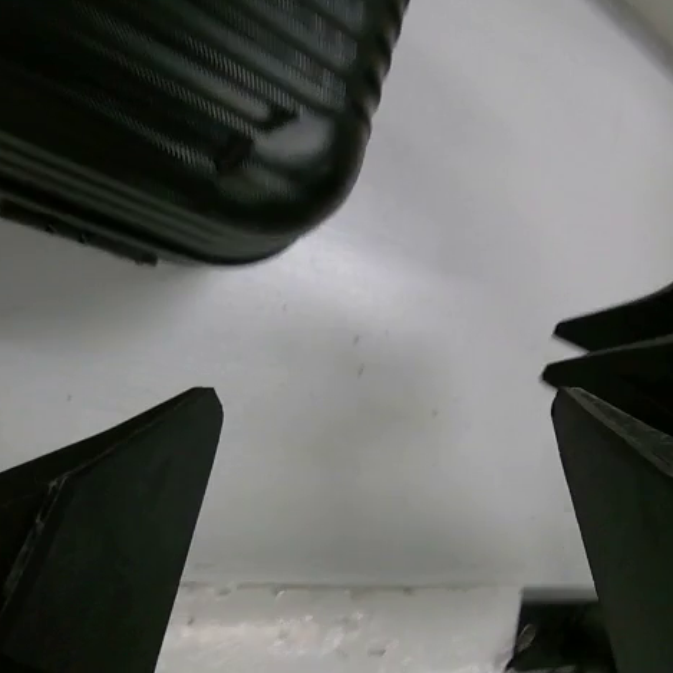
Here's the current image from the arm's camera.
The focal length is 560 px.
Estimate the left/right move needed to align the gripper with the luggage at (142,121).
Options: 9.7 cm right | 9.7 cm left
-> 9.7 cm left
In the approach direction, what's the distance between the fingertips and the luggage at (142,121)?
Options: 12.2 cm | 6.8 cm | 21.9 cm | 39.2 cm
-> 12.2 cm
